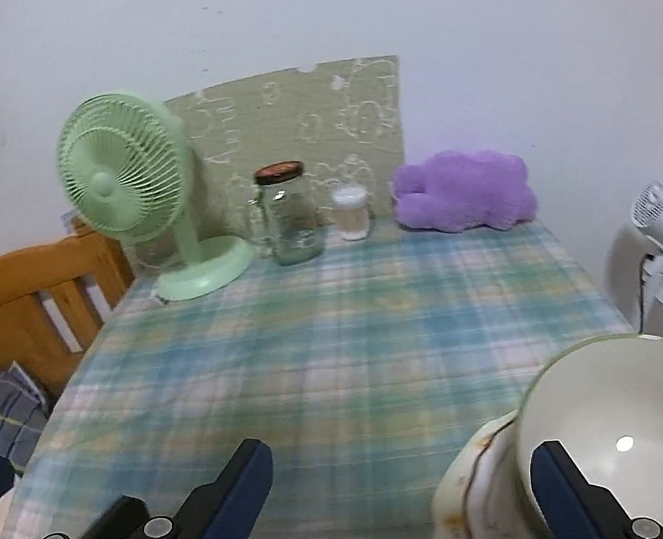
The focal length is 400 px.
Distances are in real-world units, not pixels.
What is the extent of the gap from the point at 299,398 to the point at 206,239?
1.400ft

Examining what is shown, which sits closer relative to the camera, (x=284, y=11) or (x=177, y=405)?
(x=177, y=405)

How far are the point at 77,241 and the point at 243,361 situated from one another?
0.510 metres

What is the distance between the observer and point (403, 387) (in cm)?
34.3

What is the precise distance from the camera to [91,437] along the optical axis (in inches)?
13.96

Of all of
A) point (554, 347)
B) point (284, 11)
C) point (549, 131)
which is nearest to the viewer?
point (554, 347)

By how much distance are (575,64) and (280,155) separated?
0.520 metres

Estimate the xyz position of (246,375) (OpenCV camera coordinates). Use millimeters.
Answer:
(-89, 105, 397)

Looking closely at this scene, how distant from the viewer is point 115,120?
407mm

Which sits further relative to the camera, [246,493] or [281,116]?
[281,116]

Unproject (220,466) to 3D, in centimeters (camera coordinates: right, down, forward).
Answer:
(-9.9, 15.9, 30.1)

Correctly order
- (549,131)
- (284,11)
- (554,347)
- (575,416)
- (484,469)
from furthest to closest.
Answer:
(549,131)
(284,11)
(554,347)
(484,469)
(575,416)

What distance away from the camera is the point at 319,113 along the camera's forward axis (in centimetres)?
61.4

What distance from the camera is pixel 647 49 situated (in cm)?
48.1

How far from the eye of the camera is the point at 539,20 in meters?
0.501

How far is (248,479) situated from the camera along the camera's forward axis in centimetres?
9.2

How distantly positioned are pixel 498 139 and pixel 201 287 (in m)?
0.524

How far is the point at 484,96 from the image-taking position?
0.580m

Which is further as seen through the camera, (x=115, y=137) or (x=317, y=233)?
(x=317, y=233)

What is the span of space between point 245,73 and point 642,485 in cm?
68.4

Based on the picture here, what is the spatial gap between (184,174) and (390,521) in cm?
43.2

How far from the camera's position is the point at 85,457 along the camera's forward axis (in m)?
0.330

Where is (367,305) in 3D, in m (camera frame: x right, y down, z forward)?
(0.041, 0.042, 0.464)
